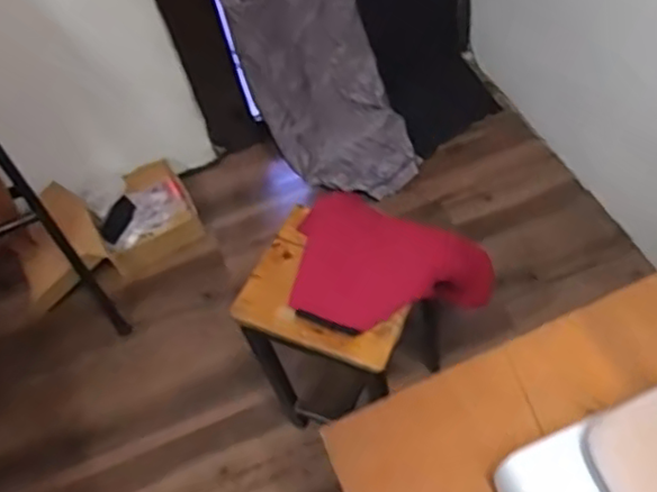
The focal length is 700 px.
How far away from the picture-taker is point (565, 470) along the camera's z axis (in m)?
0.679

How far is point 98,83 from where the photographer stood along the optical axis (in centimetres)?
194.0

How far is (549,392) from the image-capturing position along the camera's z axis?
2.491 feet

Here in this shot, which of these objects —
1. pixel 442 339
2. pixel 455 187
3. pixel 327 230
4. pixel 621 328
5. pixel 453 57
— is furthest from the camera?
pixel 453 57

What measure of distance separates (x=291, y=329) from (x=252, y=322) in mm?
69

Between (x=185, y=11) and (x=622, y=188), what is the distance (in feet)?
4.694

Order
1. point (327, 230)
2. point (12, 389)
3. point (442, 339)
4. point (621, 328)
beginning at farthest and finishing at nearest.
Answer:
point (12, 389), point (442, 339), point (327, 230), point (621, 328)

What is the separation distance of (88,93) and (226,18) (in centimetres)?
44.3

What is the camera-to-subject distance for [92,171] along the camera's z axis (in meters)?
2.029

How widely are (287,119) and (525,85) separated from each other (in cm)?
80.8

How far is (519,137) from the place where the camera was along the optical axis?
81.63 inches

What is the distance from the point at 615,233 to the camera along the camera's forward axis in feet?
6.079

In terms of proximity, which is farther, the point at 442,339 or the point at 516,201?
the point at 516,201

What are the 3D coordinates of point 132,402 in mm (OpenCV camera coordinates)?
(-491, 396, 1792)

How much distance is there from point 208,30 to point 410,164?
68.1 cm

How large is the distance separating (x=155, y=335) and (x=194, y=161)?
610 mm

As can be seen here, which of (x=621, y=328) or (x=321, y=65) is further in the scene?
(x=321, y=65)

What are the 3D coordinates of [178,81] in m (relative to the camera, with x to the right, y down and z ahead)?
(-0.423, -0.467, 2.039)

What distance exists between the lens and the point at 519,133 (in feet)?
6.826

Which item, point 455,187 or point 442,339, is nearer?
point 442,339

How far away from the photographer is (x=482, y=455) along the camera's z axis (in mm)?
764

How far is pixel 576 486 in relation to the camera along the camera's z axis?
0.667 m

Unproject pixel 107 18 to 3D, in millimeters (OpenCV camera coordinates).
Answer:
(-558, -578, 1842)
